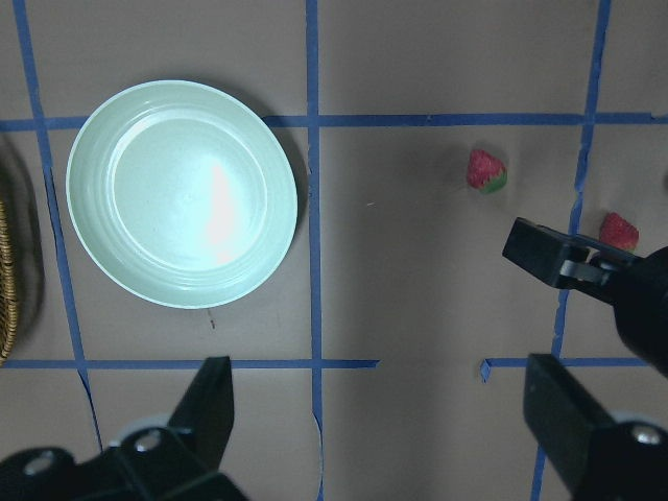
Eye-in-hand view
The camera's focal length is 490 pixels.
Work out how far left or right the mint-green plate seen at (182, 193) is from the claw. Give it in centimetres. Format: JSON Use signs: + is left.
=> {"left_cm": 16.1}
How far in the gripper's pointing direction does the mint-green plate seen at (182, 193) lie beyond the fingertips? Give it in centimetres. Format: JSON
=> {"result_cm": 28.4}
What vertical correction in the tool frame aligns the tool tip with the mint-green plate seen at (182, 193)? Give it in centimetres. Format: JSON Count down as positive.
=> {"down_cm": -3.0}
